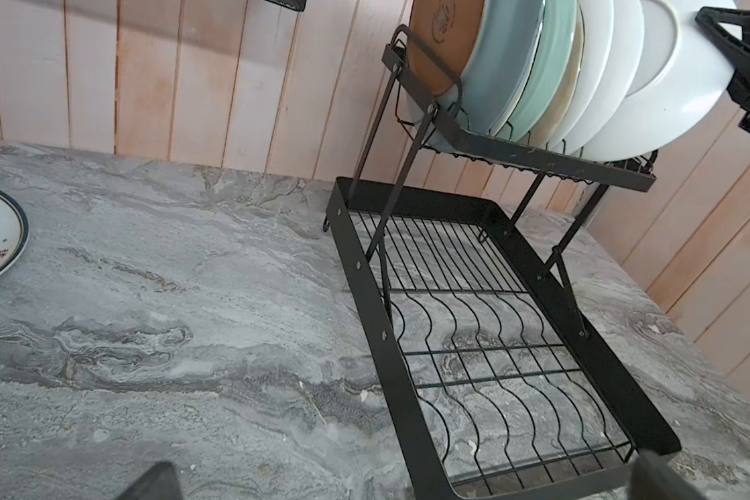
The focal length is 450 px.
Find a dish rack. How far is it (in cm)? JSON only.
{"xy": [521, 411], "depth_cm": 50.0}
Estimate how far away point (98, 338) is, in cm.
39.2
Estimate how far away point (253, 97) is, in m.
0.64
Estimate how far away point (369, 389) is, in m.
0.45
